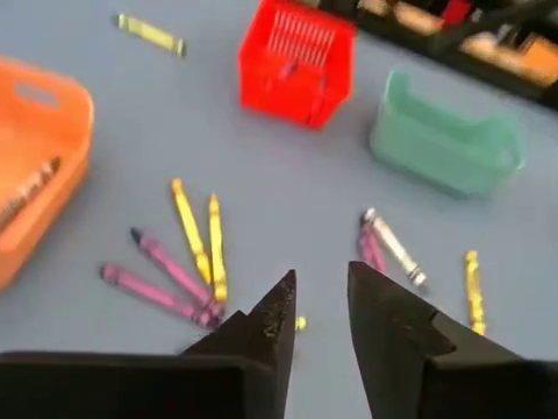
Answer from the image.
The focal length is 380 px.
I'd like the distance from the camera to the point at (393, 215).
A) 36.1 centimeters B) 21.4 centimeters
A) 36.1 centimeters
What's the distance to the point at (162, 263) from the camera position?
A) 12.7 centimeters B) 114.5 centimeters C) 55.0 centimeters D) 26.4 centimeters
D) 26.4 centimeters
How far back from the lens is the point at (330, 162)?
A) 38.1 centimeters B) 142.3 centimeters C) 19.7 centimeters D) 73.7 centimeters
A) 38.1 centimeters
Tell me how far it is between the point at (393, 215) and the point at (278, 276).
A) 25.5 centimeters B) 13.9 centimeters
B) 13.9 centimeters
